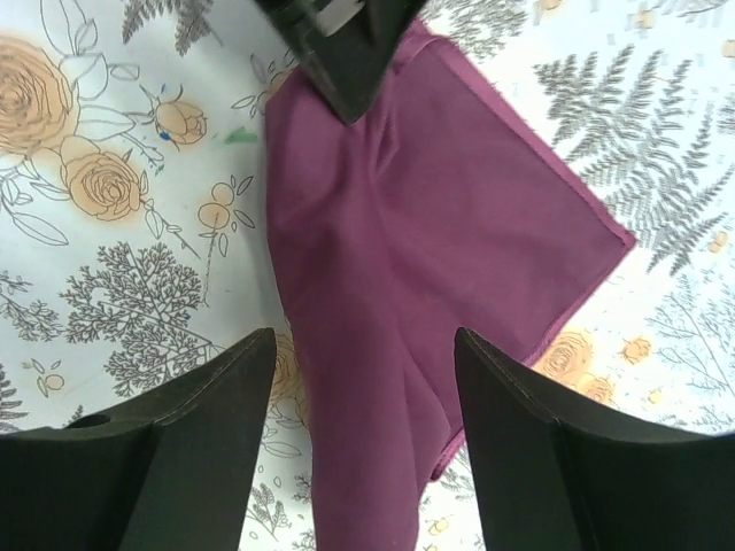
The z-distance from the camera to the spot at pixel (160, 57) is 6.7 inches.
Seen from the camera, of the spot at pixel (183, 414) and the spot at pixel (217, 226) the further one is the spot at pixel (217, 226).
In this image, the depth of the spot at pixel (673, 243) is roughly 10.3 inches.
